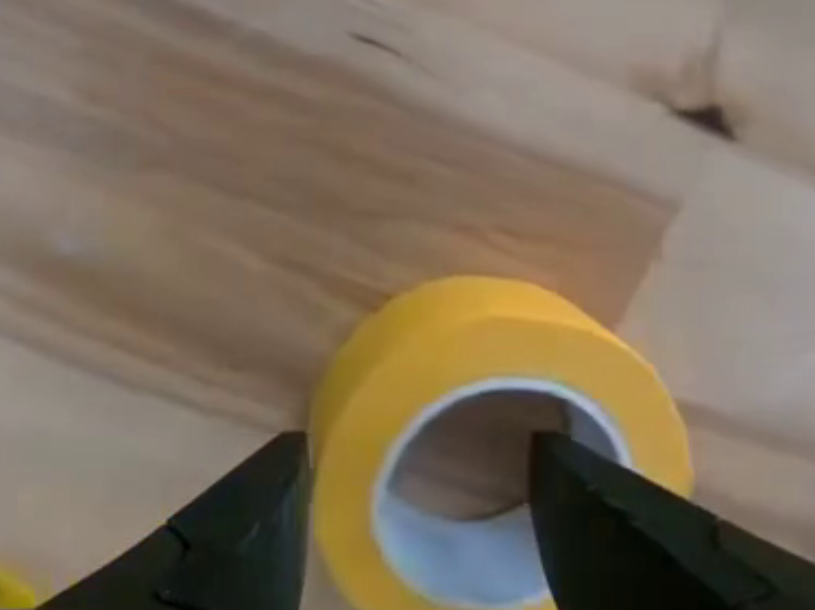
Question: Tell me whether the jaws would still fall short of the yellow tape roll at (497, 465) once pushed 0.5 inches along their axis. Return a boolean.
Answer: true

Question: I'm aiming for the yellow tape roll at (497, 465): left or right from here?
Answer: right

